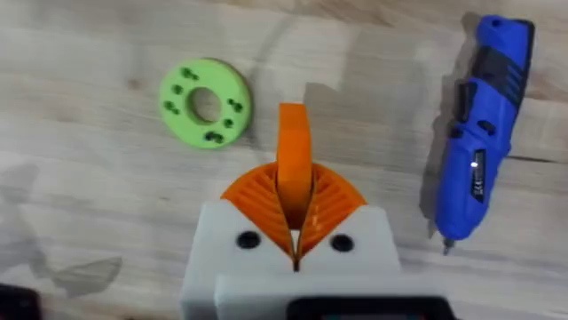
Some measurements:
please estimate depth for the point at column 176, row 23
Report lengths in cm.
31.0 cm.
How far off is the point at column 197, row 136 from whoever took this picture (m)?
0.325 m.
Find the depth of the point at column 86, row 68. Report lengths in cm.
33.2 cm.
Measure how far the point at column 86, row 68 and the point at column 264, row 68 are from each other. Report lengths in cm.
18.4 cm.
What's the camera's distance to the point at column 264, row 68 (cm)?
31.8 cm.
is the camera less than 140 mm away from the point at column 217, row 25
Nope.
